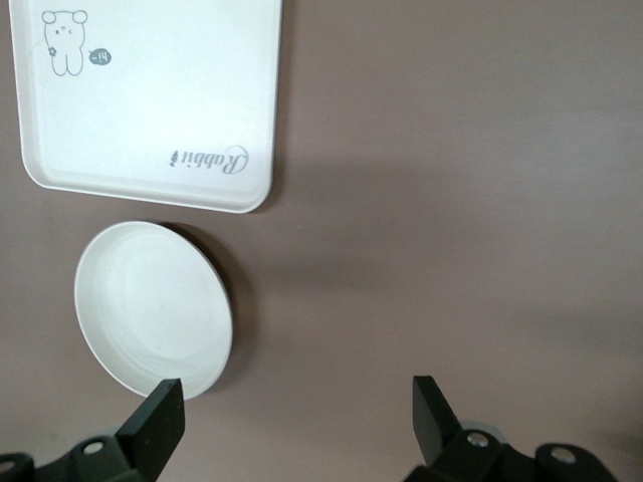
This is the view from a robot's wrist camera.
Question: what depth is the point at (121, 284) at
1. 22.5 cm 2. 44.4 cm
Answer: 2.

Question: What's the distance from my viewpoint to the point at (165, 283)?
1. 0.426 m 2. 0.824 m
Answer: 1.

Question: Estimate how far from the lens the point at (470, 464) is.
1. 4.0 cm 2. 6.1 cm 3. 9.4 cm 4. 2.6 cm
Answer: 3.

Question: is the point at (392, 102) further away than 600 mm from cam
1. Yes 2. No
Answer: 2.

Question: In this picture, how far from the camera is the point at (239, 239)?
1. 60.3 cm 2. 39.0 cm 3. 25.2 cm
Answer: 2.

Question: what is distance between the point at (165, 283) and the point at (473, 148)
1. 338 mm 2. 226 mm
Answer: 1.

